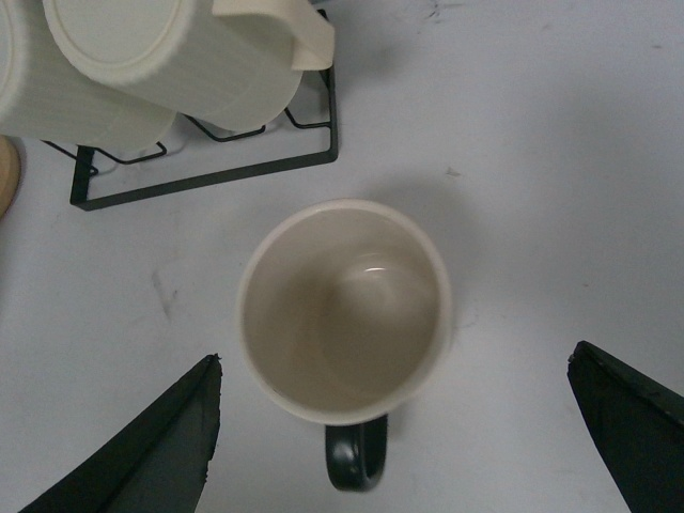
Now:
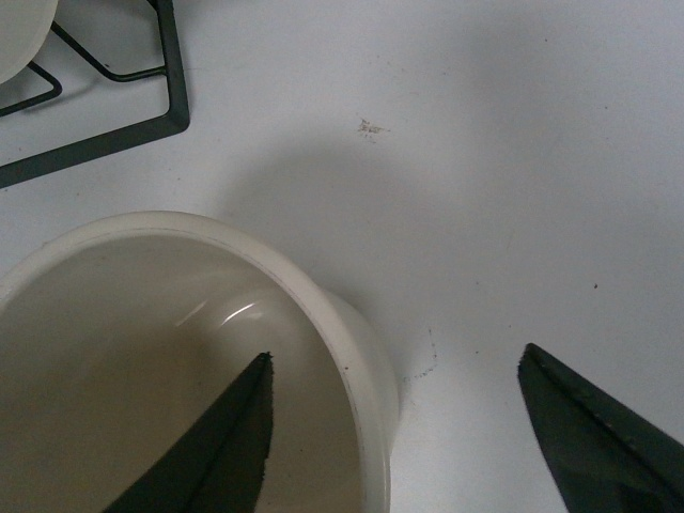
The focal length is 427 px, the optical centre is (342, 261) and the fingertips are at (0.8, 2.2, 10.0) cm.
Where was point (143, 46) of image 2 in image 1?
[313, 107]
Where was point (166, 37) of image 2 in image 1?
[332, 103]
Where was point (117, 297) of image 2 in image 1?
[310, 245]
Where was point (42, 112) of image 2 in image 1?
[245, 142]
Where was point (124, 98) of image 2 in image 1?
[299, 138]
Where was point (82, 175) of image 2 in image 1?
[265, 182]
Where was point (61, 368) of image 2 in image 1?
[280, 276]
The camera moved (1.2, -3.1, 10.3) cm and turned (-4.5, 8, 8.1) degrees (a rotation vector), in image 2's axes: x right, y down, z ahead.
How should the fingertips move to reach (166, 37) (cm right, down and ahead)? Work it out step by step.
Same point in image 1: (332, 103)
Lens distortion: small
Corrected for the turn = (332, 103) rotated by (4.5, -8, -8.1) degrees = (245, 68)
Shift in x = 245 - 166 = 79 px
Pixels from centre = 245 - 342 = -97 px
Depth = (focal length * move right - pixels from centre * move ahead) / shift = (427 * 1.2 - (-97) * 10.3) / 79 = (512.4 - (-999.1)) / 79 = 1511.5 / 79 = 19.1 cm
Right of the camera ~ -8.0 cm
Down from the camera ~ -10.1 cm
Offset = (right, down, depth) - fingertips = (-8.0, -10.1, 19.1) - (0.8, 2.2, 10.0) = (-8.8, -12.3, 9.1) cm
If I closed now, would that point be between the fingertips? no
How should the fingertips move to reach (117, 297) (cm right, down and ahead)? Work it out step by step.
Same point in image 1: (310, 245)
Lens distortion: small
Corrected for the turn = (310, 245) rotated by (4.5, -8, -8.1) degrees = (244, 220)
Shift in x = 244 - 117 = 127 px
Pixels from centre = 244 - 342 = -98 px
Depth = (focal length * move right - pixels from centre * move ahead) / shift = (427 * 1.2 - (-98) * 10.3) / 127 = (512.4 - (-1009.4)) / 127 = 1521.8 / 127 = 12.0 cm
Right of the camera = (x - centre x) * depth / focal length = (117 - 342) * 12.0 / 427 = -6.3 cm
Down from the camera = (y - centre y) * depth / focal length = (297 - 261) * 12.0 / 427 = 1.0 cm
Offset = (right, down, depth) - fingertips = (-6.3, 1.0, 12.0) - (0.8, 2.2, 10.0) = (-7.1, -1.2, 2.0) cm
If I closed now, would that point be between the fingertips? no
